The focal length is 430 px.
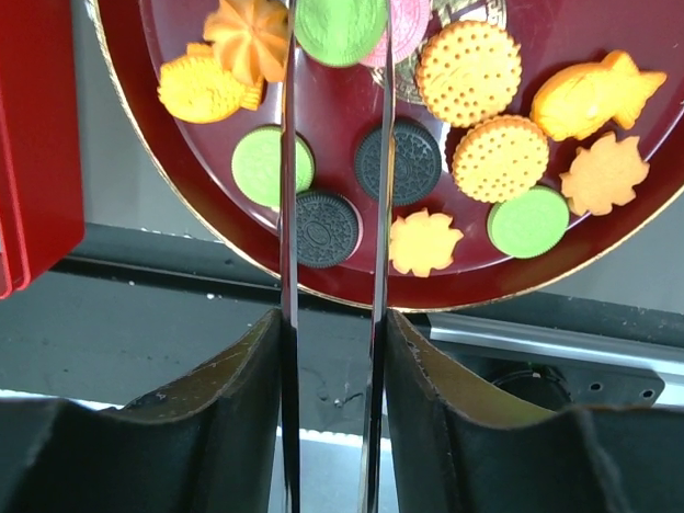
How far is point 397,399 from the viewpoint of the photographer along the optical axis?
0.110 m

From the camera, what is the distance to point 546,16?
20.2cm

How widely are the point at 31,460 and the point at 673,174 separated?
0.908ft

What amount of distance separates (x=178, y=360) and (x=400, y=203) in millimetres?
200

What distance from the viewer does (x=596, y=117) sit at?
0.685ft

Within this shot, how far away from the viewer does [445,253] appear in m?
0.249

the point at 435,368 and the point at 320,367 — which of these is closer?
the point at 435,368

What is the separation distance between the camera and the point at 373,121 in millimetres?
228

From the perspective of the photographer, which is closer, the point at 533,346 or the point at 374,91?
the point at 374,91

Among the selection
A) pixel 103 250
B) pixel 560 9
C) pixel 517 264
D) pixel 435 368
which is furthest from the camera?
pixel 103 250

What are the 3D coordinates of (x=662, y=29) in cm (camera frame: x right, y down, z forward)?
(15.4, -10.9, 20.3)

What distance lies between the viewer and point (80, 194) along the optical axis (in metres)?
0.254

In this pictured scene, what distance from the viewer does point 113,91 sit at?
9.01 inches

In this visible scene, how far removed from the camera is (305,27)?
19.2cm

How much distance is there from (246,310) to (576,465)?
27.5 cm

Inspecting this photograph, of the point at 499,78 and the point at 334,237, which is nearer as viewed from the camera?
the point at 499,78

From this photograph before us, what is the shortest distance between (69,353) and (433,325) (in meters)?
0.264

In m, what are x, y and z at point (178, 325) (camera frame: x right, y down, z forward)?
(-0.114, 0.048, 0.300)

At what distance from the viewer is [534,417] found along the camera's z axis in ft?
0.204

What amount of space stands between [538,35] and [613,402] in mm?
263

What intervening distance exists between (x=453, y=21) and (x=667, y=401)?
320 mm

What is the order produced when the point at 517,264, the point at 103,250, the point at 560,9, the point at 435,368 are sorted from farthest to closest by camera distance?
the point at 103,250 > the point at 517,264 > the point at 560,9 > the point at 435,368

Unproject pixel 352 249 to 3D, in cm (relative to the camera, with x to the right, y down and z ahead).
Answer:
(0.6, -0.4, 24.2)
